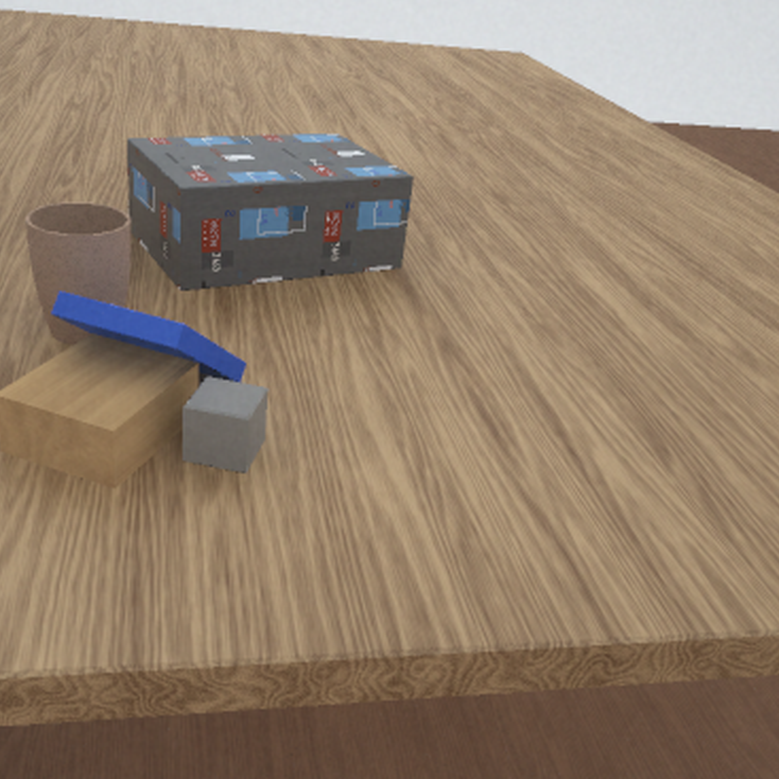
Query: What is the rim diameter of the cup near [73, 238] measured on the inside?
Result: 0.058 m
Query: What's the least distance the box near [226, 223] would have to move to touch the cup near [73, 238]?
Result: 0.062 m
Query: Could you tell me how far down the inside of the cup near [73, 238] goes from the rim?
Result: 0.075 m
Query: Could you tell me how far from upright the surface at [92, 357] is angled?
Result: 90 deg
